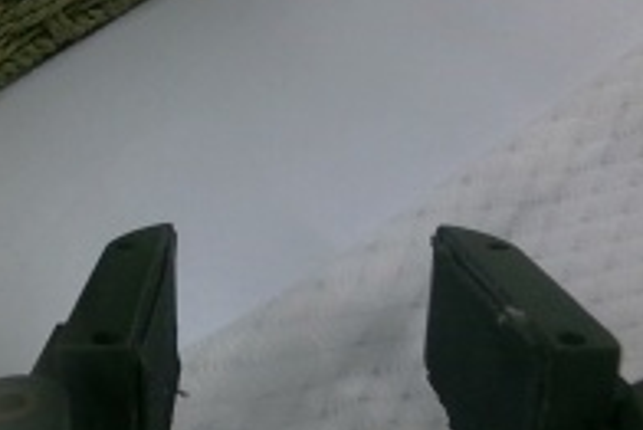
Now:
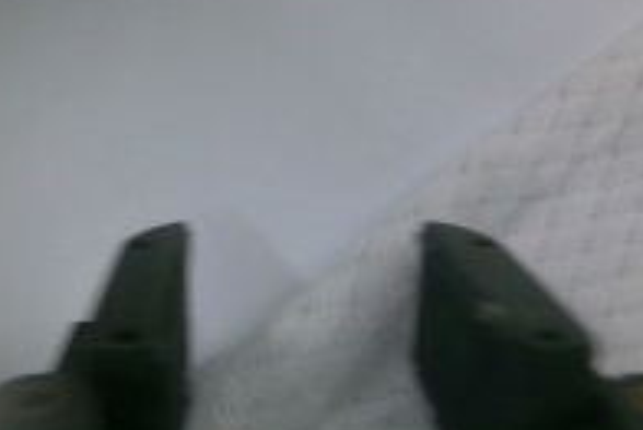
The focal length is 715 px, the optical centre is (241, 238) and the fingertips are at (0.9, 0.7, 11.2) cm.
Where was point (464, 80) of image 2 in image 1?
[473, 104]
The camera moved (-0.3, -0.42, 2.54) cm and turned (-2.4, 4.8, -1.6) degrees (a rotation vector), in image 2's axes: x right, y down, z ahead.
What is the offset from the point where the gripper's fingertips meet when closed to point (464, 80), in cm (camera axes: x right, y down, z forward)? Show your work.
Same point in image 1: (473, 104)
Lens distortion: small
Without the rotation = (473, 104) rotated by (2.4, -4.8, 1.6) degrees = (414, 82)
Disparity in x = 414 - 464 = -50 px
Pixels from centre = 414 - 241 = 173 px
Depth = (focal length * move right - pixels from centre * move ahead) / disparity = (715 * (-0.3) - 173 * 2.54) / (-50) = (-214.5 - 439.42) / (-50) = -653.92 / (-50) = 13.1 cm
Right of the camera = (x - centre x) * depth / focal length = (464 - 241) * 13.1 / 715 = 4.1 cm
Down from the camera = (y - centre y) * depth / focal length = (80 - 238) * 13.1 / 715 = -2.9 cm
From the fingertips = (right, down, depth) - fingertips = (4.1, -2.9, 13.1) - (0.9, 0.7, 11.2) = (3.2, -3.6, 1.9) cm
Would closing now pinch that exact spot? no
